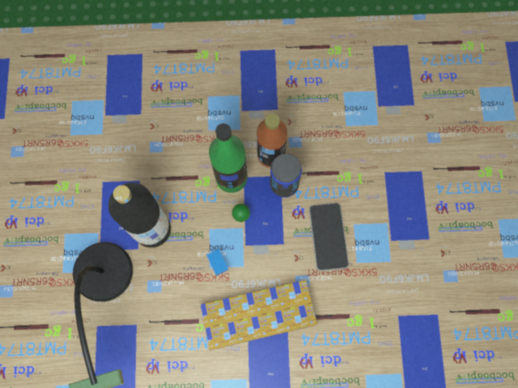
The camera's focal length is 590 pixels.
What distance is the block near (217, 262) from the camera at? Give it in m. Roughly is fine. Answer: Close to 1.3m.
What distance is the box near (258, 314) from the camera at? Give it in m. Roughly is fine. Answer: Close to 1.3m.
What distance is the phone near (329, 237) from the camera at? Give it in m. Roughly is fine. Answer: Close to 1.4m.
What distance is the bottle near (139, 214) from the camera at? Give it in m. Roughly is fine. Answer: Close to 1.1m.
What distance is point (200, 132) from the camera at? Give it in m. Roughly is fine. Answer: Close to 1.4m.
